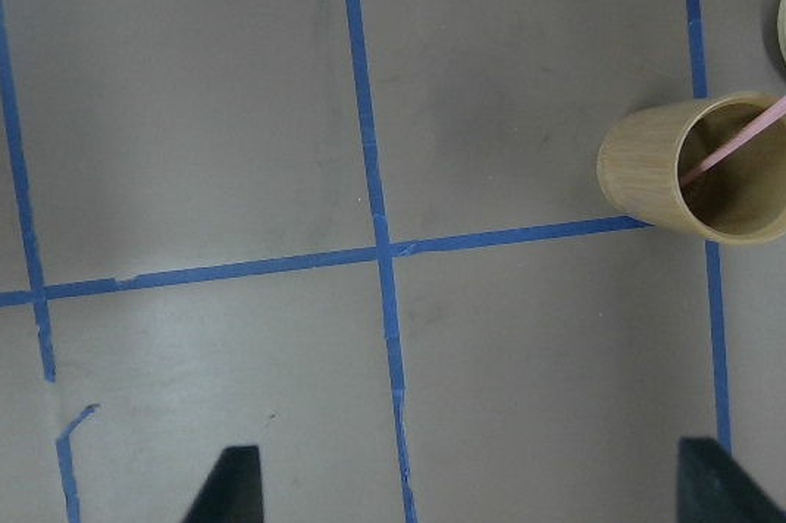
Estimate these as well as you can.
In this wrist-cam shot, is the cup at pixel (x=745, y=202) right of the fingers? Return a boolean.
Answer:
True
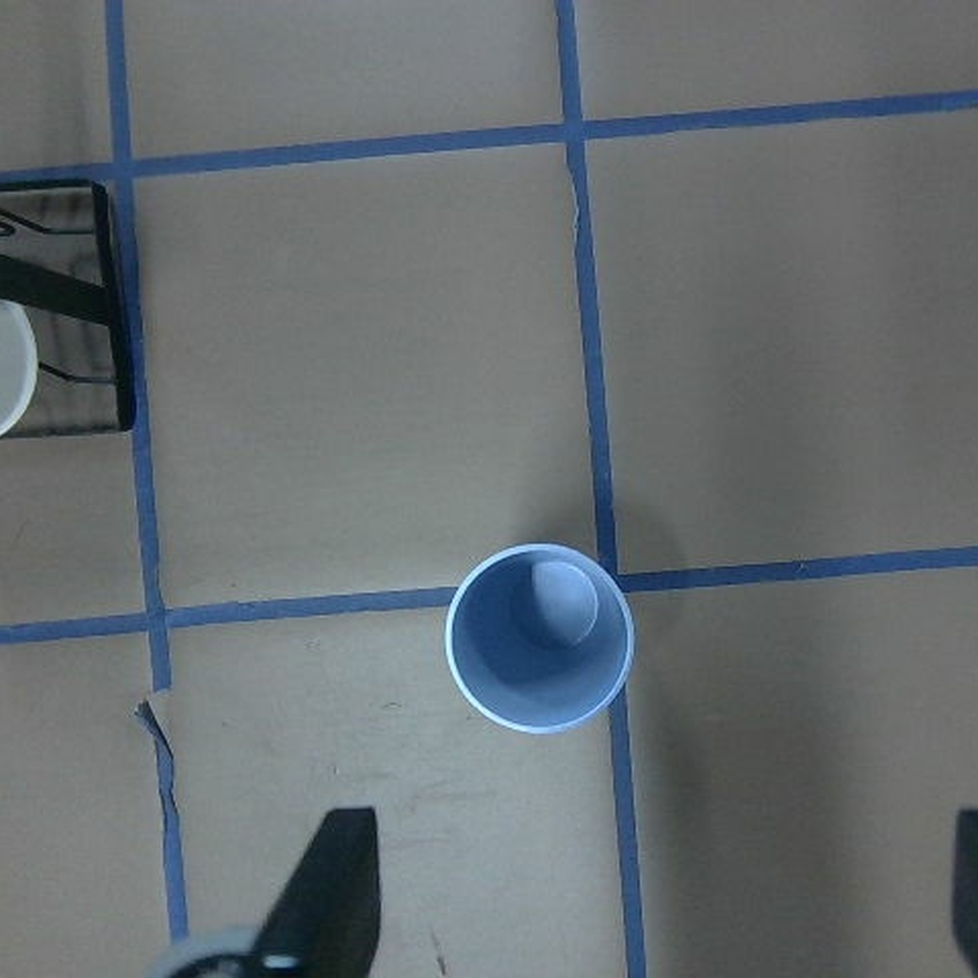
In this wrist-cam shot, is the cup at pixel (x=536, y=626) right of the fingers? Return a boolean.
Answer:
False
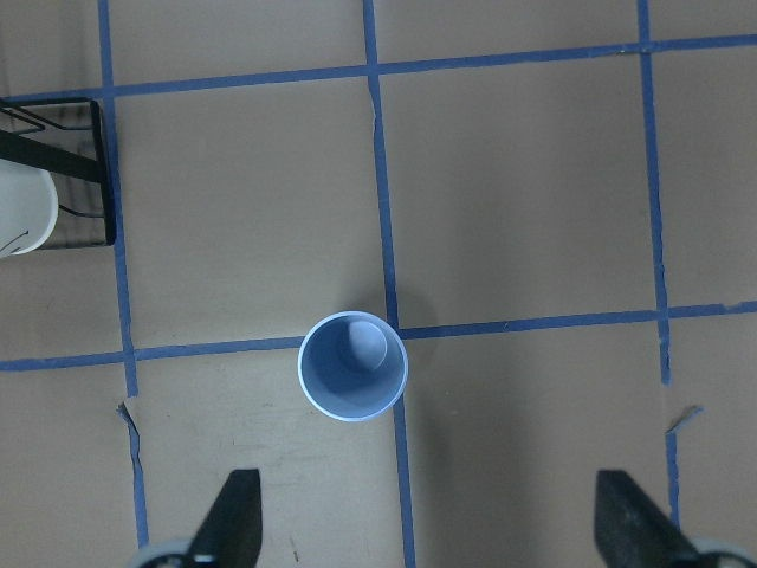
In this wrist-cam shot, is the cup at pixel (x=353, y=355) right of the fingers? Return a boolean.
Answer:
False
